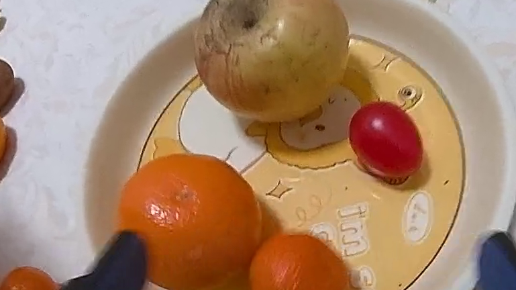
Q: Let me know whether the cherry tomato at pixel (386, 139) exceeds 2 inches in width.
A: no
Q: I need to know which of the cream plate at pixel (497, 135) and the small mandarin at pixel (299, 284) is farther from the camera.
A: the cream plate
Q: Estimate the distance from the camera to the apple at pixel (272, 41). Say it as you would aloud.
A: six inches
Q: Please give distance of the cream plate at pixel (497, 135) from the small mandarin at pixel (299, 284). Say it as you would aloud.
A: four inches
